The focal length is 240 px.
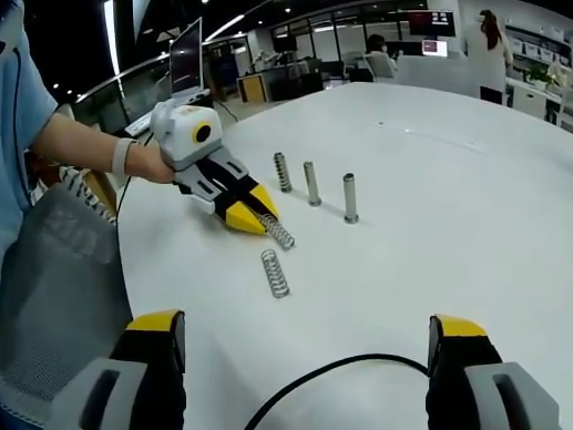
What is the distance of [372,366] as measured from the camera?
134mm

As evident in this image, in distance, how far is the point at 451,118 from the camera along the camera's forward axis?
47.5 cm

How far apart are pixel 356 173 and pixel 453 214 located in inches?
6.22

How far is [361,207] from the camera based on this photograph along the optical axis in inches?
10.77

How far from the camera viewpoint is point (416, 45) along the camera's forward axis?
10.039 ft

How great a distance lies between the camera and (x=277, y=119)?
0.680 metres

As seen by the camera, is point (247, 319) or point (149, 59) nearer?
point (247, 319)

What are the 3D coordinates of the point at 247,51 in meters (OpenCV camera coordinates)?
(-1.030, -4.034, 4.746)

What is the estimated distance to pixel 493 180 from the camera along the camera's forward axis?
0.828 ft

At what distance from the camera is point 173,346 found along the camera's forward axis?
0.079 metres

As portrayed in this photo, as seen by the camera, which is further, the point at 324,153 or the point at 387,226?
the point at 324,153

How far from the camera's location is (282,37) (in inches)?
168.49

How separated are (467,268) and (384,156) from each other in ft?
0.804

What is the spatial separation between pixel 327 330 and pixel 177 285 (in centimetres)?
17.2

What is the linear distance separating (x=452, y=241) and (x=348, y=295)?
0.415 ft

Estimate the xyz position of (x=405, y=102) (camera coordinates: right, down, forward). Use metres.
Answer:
(0.376, -0.365, 0.624)

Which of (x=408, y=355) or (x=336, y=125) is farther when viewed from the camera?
(x=336, y=125)

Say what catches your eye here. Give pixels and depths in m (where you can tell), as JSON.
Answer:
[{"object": "black cable", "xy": [302, 381]}, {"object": "loose spring", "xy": [278, 231], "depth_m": 0.260}]
